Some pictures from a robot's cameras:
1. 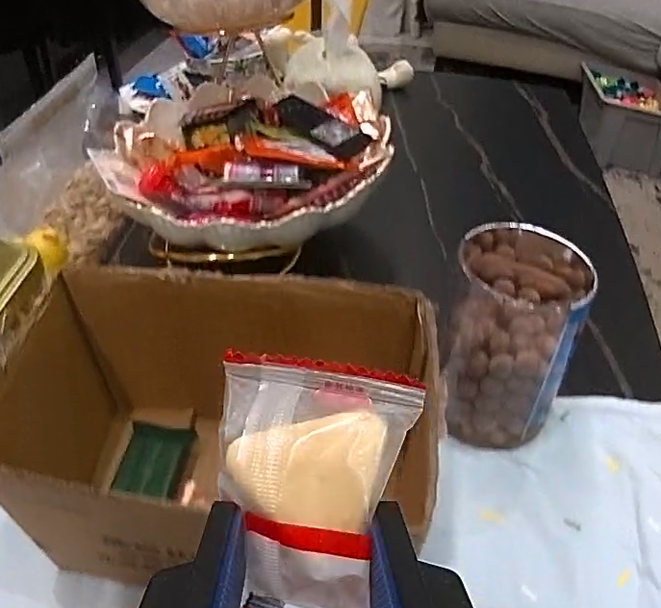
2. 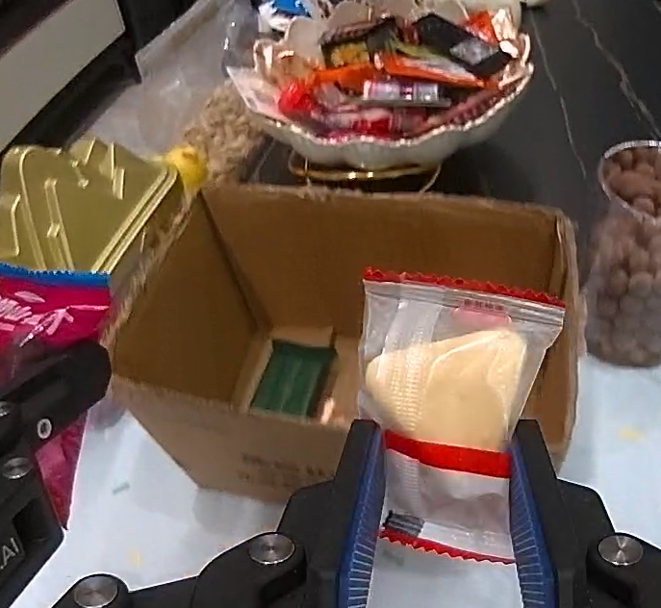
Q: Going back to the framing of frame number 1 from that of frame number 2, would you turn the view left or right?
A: right
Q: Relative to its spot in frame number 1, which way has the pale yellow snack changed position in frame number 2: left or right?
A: right
